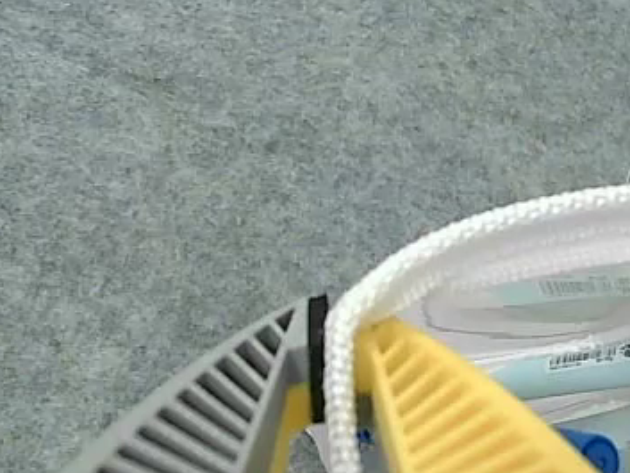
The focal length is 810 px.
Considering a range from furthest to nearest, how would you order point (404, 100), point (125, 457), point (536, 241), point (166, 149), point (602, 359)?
point (404, 100) > point (166, 149) > point (602, 359) > point (536, 241) > point (125, 457)

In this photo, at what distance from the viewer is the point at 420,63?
1.288 ft

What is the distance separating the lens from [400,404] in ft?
0.375

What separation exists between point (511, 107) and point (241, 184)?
0.142 meters

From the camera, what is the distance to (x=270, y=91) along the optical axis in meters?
0.369

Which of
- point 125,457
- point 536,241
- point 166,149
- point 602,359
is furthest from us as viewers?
point 166,149

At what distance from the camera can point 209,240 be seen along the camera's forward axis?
0.333 metres

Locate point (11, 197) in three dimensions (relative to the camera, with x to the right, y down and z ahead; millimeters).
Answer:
(-118, -16, 326)

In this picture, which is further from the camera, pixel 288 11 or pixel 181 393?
pixel 288 11

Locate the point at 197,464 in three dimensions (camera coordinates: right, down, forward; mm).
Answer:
(-14, 27, 98)

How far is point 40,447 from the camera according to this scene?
290 mm

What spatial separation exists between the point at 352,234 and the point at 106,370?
0.112 m

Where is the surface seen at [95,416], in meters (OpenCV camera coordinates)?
(-0.077, 0.063, 0.297)

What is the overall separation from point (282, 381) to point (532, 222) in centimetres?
4.9

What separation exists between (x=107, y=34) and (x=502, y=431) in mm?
311

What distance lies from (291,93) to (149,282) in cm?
11.1

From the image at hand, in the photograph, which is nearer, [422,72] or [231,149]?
[231,149]

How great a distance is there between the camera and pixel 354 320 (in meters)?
0.132

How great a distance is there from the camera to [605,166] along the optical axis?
38.6 cm

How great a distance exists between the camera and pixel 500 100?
1.286 feet

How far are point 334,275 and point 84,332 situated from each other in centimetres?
9.8

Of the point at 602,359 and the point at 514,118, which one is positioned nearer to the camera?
the point at 602,359

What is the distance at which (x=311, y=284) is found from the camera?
1.089 ft
